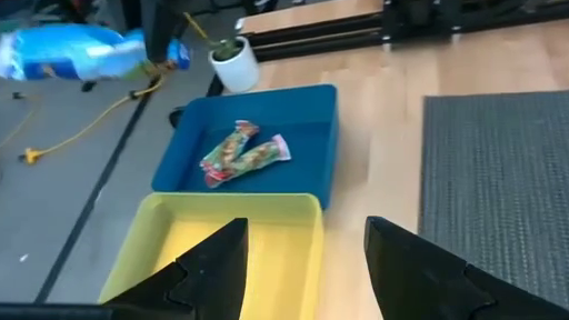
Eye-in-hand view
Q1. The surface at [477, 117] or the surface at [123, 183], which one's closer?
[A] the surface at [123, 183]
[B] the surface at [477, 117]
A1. B

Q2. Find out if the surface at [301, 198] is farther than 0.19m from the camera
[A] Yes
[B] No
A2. A

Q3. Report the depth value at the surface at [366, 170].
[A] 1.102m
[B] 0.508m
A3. B

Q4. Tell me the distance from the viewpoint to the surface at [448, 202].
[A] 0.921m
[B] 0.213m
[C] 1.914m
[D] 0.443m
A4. D

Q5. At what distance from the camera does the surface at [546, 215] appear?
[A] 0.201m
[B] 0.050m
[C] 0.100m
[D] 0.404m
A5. D

